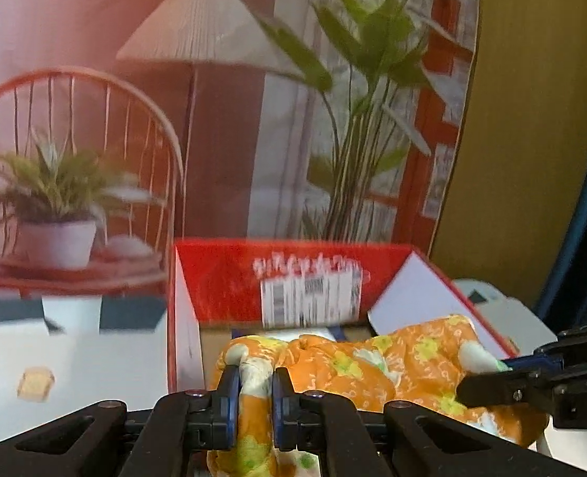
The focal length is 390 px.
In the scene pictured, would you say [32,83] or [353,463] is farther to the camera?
[32,83]

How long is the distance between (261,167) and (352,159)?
0.491 ft

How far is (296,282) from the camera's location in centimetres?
44.9

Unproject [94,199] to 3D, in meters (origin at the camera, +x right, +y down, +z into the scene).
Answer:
(-0.299, -0.065, 0.543)

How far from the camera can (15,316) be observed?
41.6cm

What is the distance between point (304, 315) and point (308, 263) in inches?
2.69

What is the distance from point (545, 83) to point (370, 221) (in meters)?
0.438

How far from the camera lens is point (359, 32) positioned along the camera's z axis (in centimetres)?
54.5

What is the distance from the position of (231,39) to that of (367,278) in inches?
14.67

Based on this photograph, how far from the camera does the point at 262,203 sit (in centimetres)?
63.3

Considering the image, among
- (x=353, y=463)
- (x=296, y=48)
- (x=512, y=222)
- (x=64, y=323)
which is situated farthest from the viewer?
(x=512, y=222)

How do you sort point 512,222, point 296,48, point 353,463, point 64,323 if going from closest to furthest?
point 353,463 → point 64,323 → point 296,48 → point 512,222

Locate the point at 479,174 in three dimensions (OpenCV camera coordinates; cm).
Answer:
(35.5, -12.7, 68.6)

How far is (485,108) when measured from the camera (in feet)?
2.098

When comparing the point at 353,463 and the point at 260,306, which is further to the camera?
the point at 260,306

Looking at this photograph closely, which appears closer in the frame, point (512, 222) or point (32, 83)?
point (32, 83)

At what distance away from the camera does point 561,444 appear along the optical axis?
0.349m

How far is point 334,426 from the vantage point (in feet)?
0.266

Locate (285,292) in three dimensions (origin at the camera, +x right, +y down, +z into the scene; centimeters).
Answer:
(-0.9, 6.1, 45.0)

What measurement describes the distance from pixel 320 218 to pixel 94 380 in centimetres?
44.3

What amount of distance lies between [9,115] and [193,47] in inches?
11.18

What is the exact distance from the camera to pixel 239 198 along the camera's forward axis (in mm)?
618

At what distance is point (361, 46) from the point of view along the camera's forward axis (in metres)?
0.556
